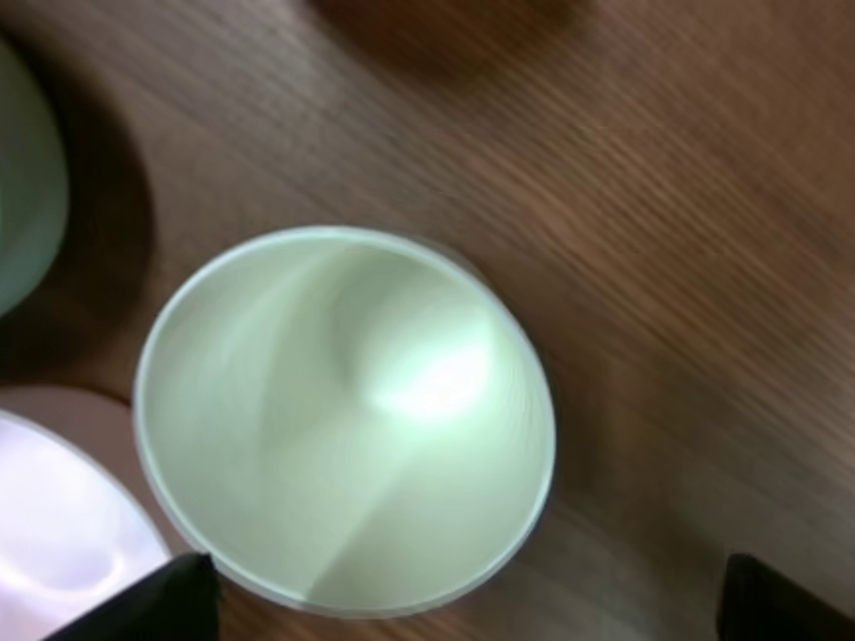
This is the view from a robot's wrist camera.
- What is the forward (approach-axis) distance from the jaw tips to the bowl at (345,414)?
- 3.9in.
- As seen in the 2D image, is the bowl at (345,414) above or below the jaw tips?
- Above.
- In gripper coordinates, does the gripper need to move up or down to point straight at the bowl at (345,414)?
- Down.
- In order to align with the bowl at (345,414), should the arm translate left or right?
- Left.
